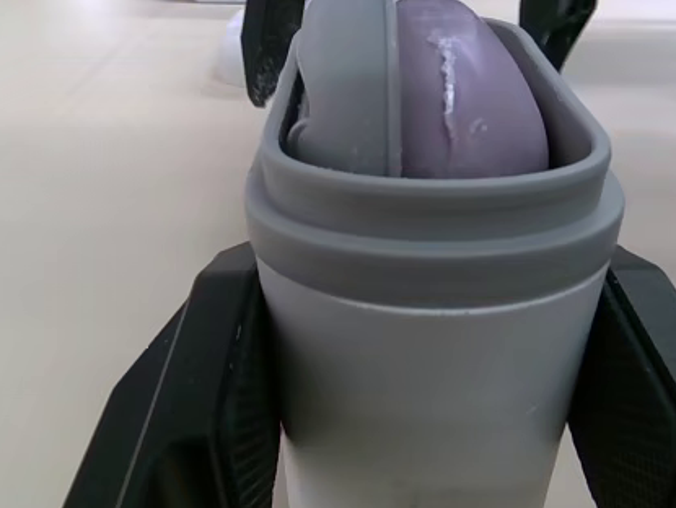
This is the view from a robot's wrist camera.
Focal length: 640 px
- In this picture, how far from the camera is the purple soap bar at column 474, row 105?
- 6.9 cm
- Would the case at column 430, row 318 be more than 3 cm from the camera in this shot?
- Yes
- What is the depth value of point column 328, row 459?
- 8.2 cm
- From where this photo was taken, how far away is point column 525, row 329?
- 6.6 cm
